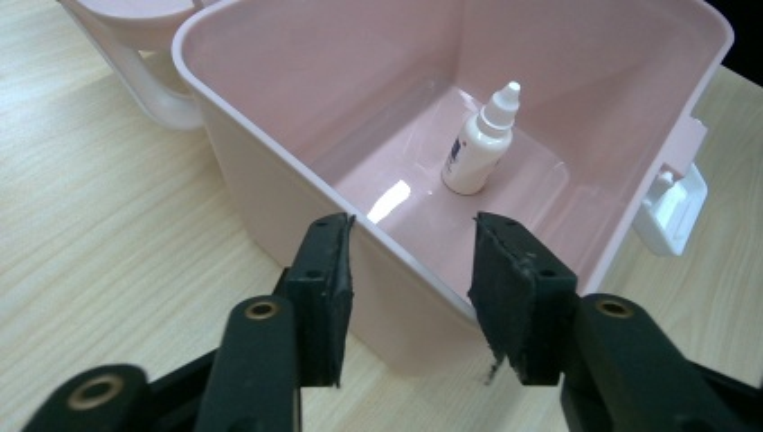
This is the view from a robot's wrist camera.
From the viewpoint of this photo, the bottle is nine inches away.
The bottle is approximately one inch in width.
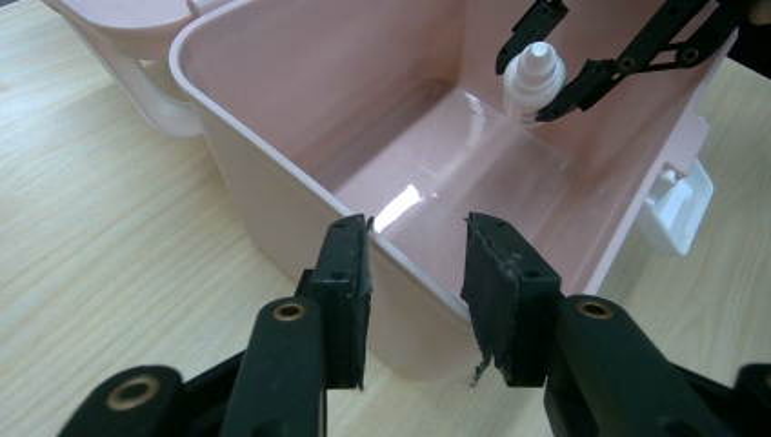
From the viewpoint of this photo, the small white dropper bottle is eight inches away.
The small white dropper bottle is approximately one inch in width.
